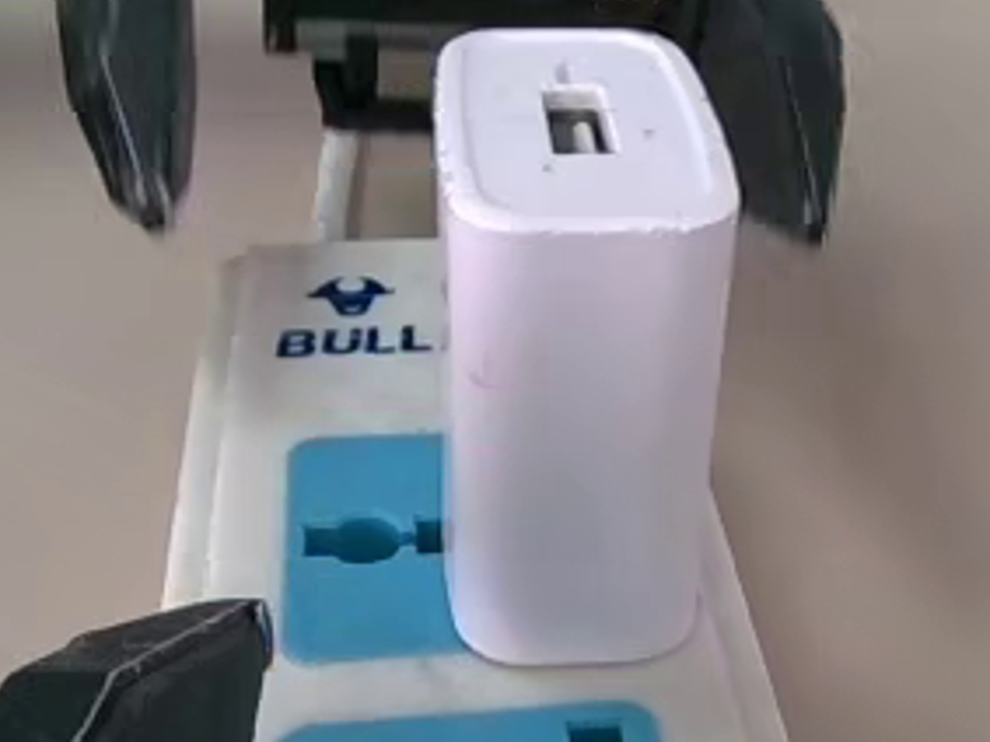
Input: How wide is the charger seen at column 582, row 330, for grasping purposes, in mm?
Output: 24 mm.
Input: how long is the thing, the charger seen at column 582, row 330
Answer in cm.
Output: 6.2 cm.
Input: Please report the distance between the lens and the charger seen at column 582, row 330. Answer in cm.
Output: 11.6 cm.
